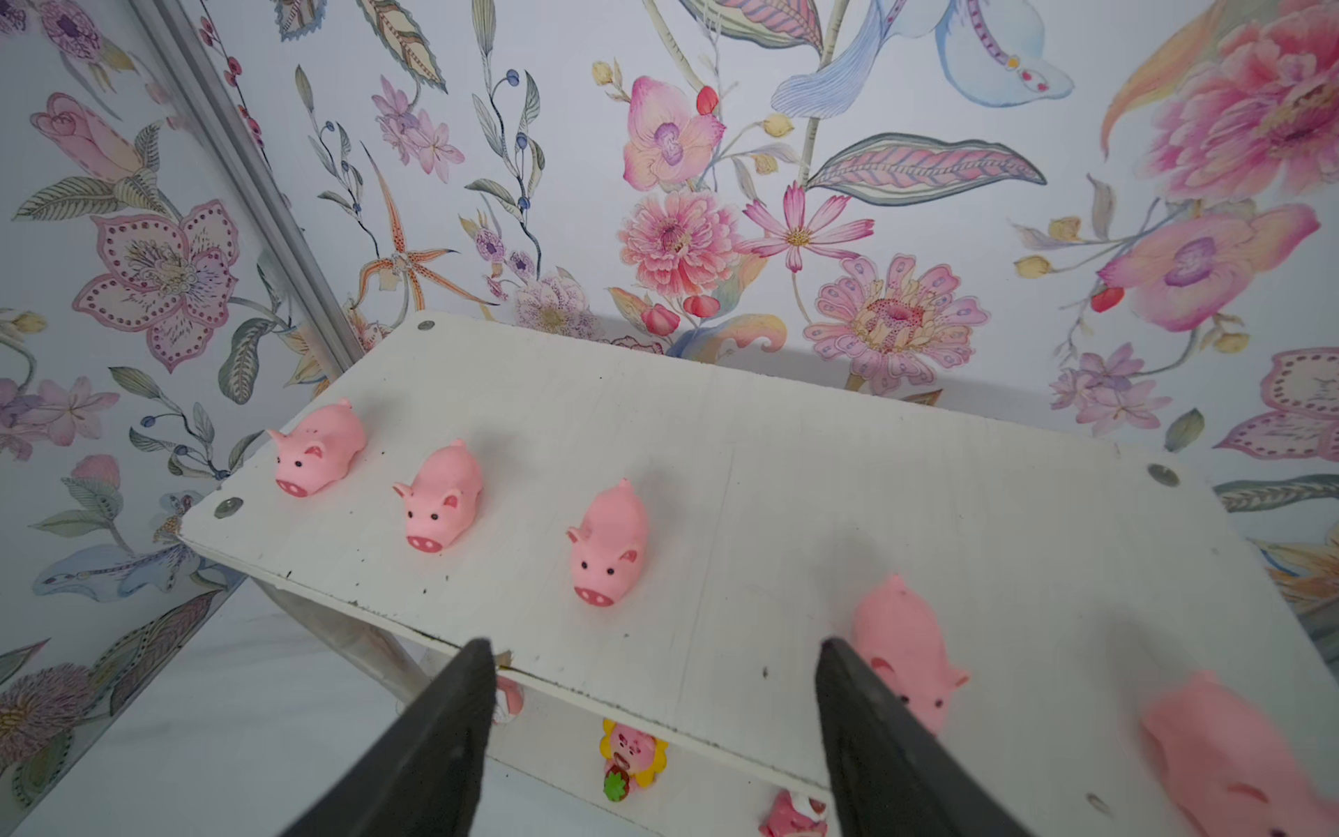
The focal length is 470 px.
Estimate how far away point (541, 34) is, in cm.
37.5
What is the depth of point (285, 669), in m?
0.516
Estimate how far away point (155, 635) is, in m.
0.553
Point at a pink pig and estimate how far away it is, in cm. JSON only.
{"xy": [318, 451], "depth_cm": 23.3}
